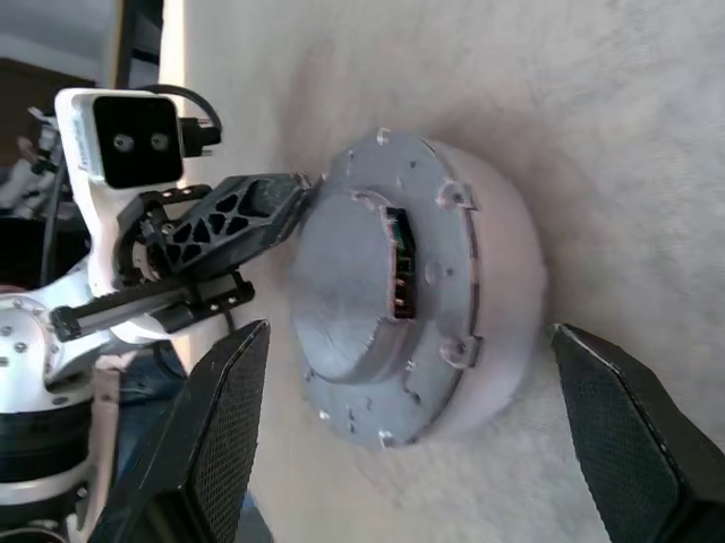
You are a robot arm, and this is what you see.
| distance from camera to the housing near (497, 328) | 102 mm |
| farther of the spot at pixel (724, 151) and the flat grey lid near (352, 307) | the flat grey lid near (352, 307) |
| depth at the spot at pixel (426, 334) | 107 mm |
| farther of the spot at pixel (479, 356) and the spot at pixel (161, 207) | the spot at pixel (161, 207) |
